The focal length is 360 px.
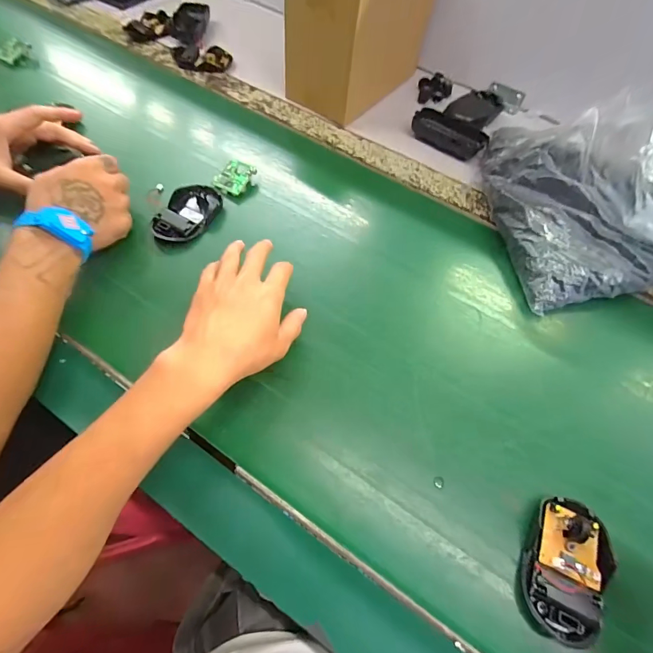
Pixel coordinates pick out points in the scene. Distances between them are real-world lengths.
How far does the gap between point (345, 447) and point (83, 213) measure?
341mm

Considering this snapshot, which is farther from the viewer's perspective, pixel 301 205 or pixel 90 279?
pixel 301 205

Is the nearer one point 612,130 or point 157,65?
point 612,130

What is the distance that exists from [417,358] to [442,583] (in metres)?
0.19

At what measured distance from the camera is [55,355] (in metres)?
0.34

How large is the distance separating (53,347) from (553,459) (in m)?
0.96

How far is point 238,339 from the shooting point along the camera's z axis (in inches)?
10.50

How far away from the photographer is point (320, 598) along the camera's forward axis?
0.26 m

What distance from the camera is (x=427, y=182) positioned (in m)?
0.49

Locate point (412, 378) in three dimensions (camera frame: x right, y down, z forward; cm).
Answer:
(8.4, 5.1, 35.2)

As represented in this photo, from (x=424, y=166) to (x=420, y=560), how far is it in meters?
0.47

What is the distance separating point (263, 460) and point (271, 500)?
33 millimetres

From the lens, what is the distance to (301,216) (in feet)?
1.50

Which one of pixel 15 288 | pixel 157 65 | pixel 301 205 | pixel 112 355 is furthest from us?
pixel 157 65

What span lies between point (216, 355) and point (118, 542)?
764mm

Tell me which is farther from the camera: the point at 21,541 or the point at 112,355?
the point at 112,355

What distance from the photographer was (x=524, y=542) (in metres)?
0.29

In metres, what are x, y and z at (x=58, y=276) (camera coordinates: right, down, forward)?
(-0.251, -0.046, 0.335)

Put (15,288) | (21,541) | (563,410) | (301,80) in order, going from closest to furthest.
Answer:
1. (21,541)
2. (15,288)
3. (301,80)
4. (563,410)

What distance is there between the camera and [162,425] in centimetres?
23.7

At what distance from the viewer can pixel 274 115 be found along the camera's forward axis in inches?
21.49

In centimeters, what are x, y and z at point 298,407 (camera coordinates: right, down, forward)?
(-2.6, 7.5, 33.2)

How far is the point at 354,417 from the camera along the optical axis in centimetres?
33.3
